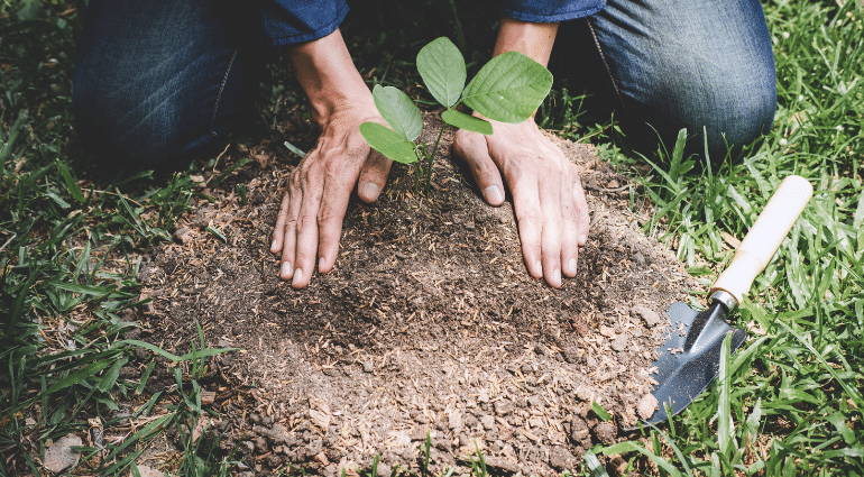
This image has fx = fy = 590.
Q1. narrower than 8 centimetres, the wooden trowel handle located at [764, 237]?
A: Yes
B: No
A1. A

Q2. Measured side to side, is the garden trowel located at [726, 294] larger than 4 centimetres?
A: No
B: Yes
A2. B

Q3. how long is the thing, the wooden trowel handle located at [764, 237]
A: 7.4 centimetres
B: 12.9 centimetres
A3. B

